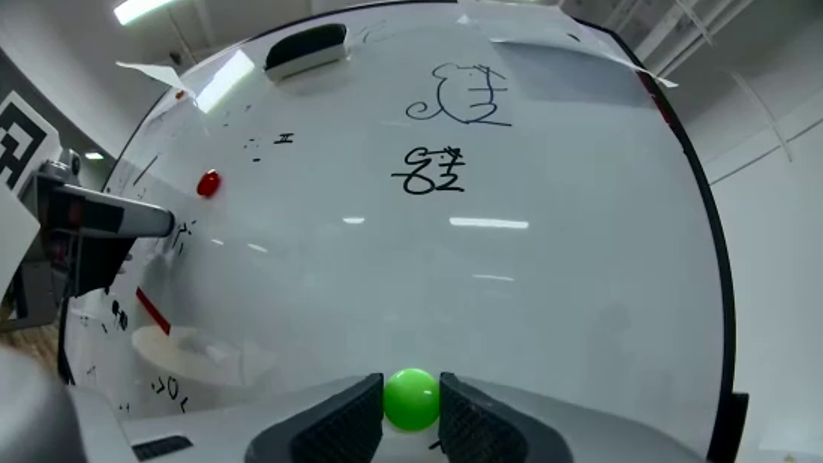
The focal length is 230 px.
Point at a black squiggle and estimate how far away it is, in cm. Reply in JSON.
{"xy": [432, 171], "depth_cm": 15.2}
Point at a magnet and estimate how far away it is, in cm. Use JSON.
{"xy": [412, 397], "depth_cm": 10.4}
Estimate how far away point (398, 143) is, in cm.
16.3
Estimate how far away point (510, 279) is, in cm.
12.5
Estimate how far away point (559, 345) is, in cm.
11.0
